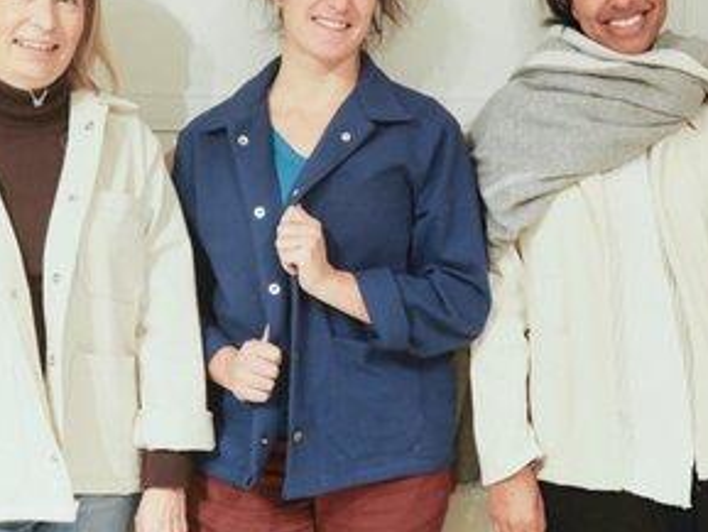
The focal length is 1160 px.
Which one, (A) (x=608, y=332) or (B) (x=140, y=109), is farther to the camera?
(B) (x=140, y=109)

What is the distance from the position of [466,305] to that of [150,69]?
28.4 inches

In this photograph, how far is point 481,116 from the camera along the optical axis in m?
1.81

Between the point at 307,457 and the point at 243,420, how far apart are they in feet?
0.36

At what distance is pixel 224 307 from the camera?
174 cm

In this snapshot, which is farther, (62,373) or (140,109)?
(140,109)

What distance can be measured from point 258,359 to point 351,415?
16 centimetres

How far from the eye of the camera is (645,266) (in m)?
1.67

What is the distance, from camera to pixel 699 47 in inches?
69.1

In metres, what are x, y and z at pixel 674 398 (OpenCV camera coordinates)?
(0.46, 0.19, 1.65)

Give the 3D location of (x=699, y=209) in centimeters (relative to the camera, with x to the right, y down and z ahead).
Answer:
(51, -8, 169)

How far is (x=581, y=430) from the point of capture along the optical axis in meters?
1.68

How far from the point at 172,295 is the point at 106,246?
0.12 meters

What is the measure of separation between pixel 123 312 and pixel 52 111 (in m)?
0.29

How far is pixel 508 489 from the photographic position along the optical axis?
1.69m

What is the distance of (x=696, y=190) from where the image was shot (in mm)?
1692

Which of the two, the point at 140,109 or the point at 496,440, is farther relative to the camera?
the point at 140,109

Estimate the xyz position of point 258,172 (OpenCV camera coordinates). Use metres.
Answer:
(-0.14, -0.14, 1.70)

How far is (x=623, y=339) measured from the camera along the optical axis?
5.51 ft

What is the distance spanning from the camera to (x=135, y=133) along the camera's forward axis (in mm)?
1705

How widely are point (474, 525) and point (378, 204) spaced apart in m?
0.68
